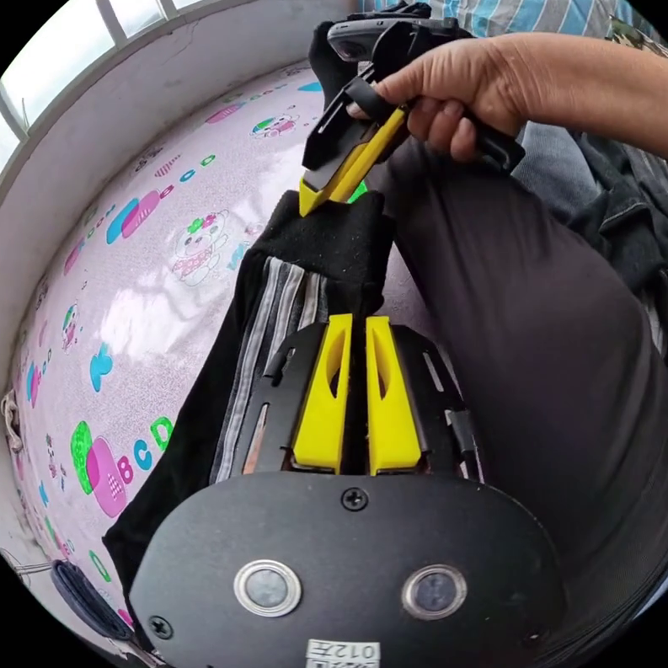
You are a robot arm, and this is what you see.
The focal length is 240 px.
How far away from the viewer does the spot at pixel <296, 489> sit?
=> I'd estimate 5.2cm.
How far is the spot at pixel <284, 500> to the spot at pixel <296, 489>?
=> That's roughly 0.4cm.
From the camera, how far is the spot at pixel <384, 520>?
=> 4.5cm from the camera.
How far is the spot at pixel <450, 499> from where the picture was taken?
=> Close to 4.6cm.
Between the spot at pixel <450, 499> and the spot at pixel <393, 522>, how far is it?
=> ~1.5cm
